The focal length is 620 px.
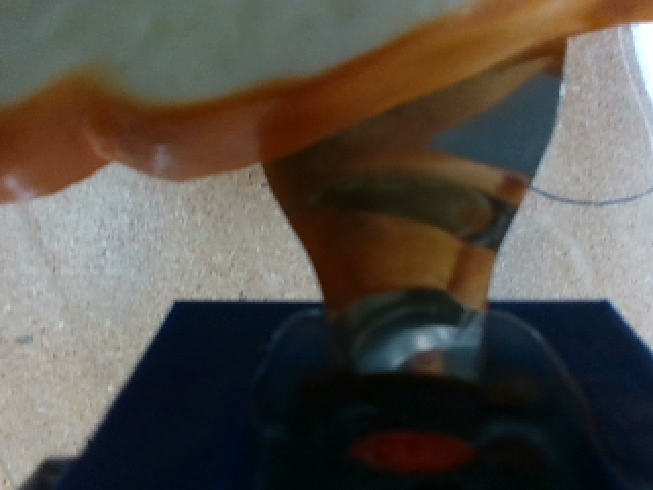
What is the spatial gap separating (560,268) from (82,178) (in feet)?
0.663

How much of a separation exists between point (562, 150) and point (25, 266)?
0.224 meters

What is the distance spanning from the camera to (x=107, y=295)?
0.842 feet

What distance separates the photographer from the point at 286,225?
258 millimetres

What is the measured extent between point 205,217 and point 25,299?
0.260ft

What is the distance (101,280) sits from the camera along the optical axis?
25.5 centimetres

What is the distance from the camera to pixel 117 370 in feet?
0.865

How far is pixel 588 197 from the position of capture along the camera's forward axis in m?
0.268

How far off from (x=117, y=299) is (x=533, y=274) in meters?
0.177

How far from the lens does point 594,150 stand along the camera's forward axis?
0.264m

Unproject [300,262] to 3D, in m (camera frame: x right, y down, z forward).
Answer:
(-0.015, 0.008, 0.262)

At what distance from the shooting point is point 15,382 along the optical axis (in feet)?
0.854

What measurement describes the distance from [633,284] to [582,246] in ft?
0.101

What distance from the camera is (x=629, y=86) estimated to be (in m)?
0.260

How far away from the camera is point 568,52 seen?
0.837 ft

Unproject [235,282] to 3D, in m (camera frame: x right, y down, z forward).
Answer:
(-0.042, 0.016, 0.261)

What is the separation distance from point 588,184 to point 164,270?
0.182m

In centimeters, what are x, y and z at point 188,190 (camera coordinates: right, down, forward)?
(-6.0, -2.1, 25.1)
